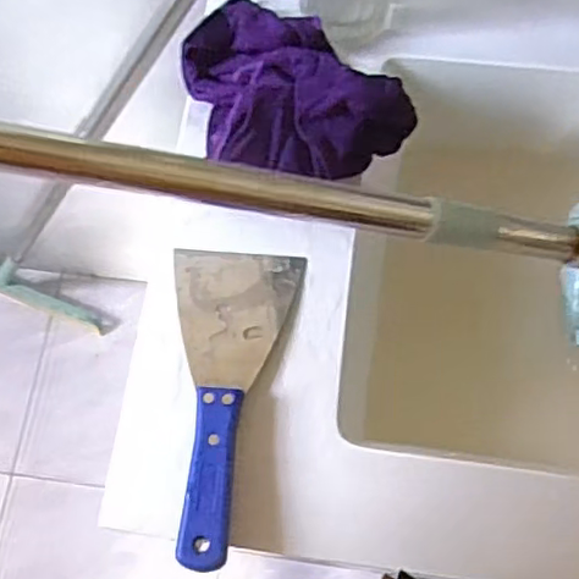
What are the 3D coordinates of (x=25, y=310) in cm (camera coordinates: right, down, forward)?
(-51.3, 4.2, 141.7)

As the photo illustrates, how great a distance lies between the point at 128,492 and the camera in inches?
19.30

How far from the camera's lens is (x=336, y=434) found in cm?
50.5

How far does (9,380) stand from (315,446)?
1025 mm

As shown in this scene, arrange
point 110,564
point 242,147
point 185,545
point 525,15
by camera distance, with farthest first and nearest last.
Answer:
point 110,564 → point 525,15 → point 242,147 → point 185,545

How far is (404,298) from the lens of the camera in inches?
29.01

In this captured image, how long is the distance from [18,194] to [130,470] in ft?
3.83

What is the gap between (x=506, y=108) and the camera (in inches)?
25.51

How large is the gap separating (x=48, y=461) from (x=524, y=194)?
997 mm

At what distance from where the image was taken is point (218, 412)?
488mm

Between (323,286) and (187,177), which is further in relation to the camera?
(323,286)

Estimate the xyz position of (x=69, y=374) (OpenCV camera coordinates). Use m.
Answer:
(-0.417, 0.161, 1.377)

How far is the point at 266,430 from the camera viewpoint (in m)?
0.50

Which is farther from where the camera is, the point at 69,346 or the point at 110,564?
the point at 69,346

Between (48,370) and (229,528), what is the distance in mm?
1005

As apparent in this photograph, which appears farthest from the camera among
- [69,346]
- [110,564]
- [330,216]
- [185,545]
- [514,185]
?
[69,346]

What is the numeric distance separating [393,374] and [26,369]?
2.865ft

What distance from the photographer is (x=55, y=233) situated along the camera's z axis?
4.674 feet

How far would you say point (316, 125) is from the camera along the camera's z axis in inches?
20.93

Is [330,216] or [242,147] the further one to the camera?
[242,147]

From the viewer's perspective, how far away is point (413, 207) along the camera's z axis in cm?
40.2

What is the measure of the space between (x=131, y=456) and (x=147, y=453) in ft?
0.04

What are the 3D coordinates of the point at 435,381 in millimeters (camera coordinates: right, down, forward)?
(146, 93, 741)
